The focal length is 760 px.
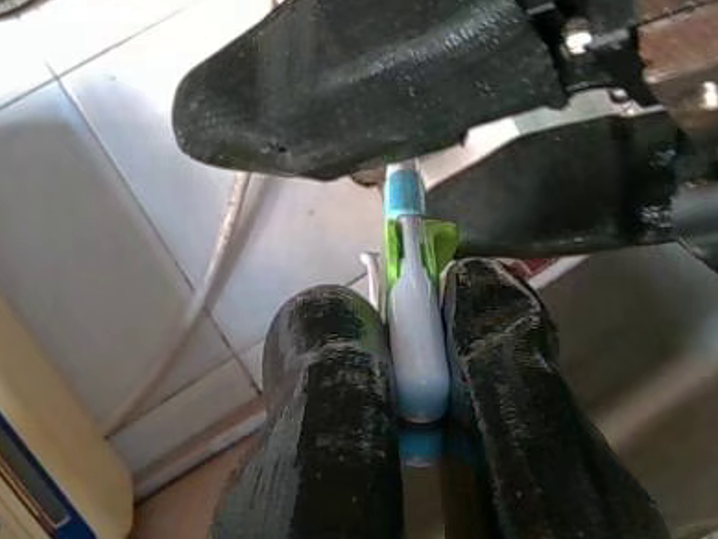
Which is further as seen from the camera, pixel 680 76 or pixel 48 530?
pixel 48 530

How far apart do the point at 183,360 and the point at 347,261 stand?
146mm

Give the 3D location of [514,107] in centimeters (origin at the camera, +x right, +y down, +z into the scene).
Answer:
(2.2, -2.2, 10.5)

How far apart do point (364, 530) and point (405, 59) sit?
0.066 metres

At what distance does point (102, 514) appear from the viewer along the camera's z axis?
1.296 feet

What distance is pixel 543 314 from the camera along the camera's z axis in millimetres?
91

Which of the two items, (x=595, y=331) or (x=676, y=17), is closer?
(x=676, y=17)

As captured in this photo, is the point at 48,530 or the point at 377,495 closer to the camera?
the point at 377,495

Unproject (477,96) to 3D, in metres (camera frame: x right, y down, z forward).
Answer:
(0.016, -0.024, 0.103)

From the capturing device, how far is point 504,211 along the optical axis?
0.510 feet

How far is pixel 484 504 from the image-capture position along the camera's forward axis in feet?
0.203

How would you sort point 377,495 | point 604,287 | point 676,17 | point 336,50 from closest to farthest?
point 377,495 → point 676,17 → point 336,50 → point 604,287

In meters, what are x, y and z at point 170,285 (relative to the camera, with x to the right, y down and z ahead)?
(-0.140, 0.012, 0.551)

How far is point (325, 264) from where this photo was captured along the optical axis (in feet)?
1.900

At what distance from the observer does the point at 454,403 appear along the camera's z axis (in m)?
0.080

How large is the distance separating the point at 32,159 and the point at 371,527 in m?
0.529

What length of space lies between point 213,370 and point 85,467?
0.164m

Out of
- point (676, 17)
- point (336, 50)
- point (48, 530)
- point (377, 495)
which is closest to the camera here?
point (377, 495)

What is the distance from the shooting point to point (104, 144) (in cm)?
53.6

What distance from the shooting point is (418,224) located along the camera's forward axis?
0.119 metres

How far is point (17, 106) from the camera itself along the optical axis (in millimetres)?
520

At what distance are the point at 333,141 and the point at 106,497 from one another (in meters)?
0.350

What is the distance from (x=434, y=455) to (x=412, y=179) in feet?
0.192
